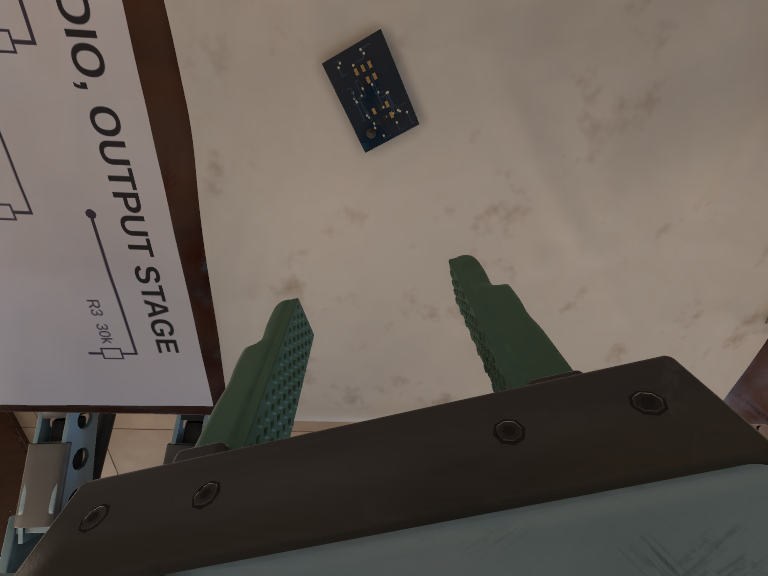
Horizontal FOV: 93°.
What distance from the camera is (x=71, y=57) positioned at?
190mm

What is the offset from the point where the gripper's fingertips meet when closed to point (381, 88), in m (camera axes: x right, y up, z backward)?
(0.001, 0.113, -0.046)

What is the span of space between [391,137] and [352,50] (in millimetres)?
47

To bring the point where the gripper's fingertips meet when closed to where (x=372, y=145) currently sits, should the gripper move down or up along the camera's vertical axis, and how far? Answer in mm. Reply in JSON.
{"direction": "up", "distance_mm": 87}

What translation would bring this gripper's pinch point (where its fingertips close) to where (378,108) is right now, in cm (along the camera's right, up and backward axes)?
(-0.1, 10.5, -5.1)

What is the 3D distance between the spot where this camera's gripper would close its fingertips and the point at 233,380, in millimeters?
65

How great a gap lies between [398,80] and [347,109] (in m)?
0.032

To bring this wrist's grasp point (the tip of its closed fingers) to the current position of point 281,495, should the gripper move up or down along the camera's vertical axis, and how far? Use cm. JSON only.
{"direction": "down", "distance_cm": 2.8}

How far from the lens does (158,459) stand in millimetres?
1414

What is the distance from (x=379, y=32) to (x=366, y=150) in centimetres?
5.8

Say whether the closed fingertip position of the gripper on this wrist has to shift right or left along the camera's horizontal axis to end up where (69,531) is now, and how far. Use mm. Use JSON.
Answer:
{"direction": "left", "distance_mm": 50}

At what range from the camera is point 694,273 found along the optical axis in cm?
26.3

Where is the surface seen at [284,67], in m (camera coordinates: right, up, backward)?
(-0.053, 0.118, -0.195)

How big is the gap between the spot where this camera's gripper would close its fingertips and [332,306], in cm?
11.7

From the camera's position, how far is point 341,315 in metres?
0.268

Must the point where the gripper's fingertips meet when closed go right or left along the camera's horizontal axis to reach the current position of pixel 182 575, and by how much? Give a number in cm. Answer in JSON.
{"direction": "left", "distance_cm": 2.5}

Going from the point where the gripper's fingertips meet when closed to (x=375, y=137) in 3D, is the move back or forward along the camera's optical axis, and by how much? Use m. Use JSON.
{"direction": "forward", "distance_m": 0.058}

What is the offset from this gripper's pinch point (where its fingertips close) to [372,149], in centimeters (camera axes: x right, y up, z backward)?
(-0.4, 8.7, -6.3)

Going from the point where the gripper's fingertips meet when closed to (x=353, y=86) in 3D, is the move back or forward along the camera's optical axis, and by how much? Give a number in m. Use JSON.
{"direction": "forward", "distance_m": 0.046}

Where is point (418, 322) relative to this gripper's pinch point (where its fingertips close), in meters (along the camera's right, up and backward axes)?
(0.028, -0.021, -0.121)
